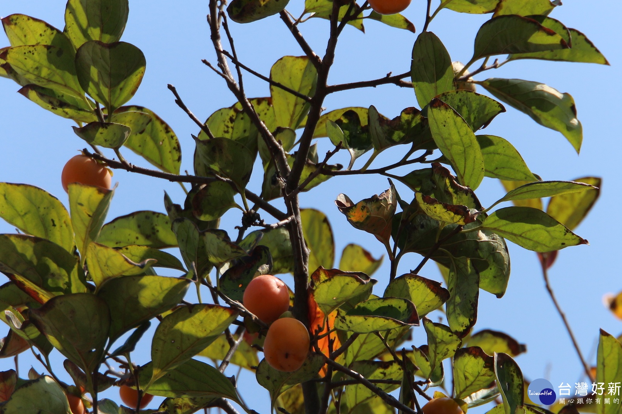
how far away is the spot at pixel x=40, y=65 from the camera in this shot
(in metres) 0.824 m
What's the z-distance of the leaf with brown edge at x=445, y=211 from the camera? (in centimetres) 74.1 cm
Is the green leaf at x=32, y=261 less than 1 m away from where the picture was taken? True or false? true
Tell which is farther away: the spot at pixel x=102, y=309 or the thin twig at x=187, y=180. the thin twig at x=187, y=180
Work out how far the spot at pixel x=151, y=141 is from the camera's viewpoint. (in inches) 36.5 in
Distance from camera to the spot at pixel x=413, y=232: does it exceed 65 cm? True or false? true
